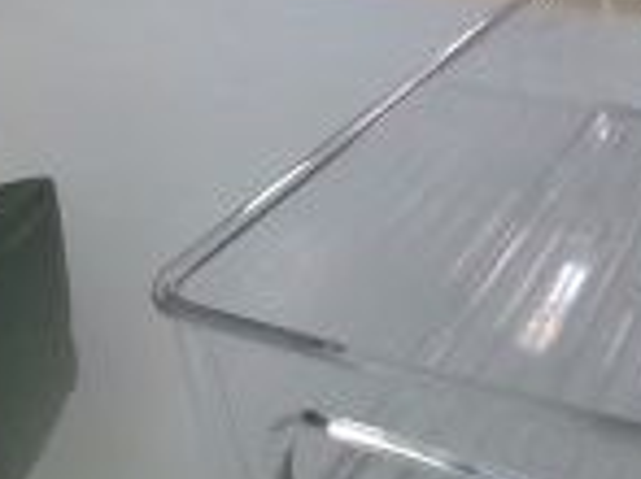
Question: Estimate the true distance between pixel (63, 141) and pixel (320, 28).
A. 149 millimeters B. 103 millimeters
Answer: A

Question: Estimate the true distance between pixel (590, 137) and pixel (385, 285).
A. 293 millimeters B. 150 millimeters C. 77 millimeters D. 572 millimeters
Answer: B

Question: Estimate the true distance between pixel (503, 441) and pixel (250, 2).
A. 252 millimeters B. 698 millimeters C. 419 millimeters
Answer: C

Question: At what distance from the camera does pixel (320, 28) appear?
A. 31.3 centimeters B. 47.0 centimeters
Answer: B

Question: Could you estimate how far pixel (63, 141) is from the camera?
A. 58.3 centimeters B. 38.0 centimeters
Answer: B

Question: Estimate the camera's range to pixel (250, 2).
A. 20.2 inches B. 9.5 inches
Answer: A

